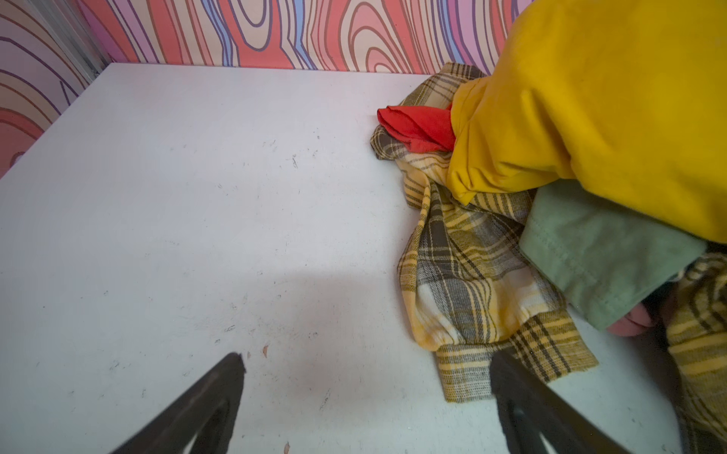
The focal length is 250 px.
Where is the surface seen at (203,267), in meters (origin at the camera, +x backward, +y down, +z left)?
(-0.234, 0.038, 0.149)

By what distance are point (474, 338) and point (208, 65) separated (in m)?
0.562

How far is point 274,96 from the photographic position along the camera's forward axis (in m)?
0.387

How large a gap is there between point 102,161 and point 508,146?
16.87 inches

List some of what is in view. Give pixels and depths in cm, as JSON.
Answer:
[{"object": "cloth", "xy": [464, 267], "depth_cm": 23.5}]

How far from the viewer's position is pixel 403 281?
8.80 inches

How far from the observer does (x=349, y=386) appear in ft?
0.628

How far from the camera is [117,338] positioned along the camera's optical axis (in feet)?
0.653

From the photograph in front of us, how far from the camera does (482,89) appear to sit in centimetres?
25.5

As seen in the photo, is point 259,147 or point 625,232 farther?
point 259,147

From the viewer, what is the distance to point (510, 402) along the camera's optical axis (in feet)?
0.273

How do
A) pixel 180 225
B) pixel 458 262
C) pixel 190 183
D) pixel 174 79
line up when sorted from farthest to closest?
pixel 174 79 → pixel 190 183 → pixel 180 225 → pixel 458 262

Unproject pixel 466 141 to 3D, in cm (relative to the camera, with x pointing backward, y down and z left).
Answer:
(-23.1, -7.0, -9.3)

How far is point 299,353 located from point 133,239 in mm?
196

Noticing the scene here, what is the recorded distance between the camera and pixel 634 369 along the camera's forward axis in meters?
0.209

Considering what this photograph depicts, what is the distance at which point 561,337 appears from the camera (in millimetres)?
187

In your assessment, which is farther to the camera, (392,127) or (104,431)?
(392,127)

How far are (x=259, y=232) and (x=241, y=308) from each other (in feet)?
0.236
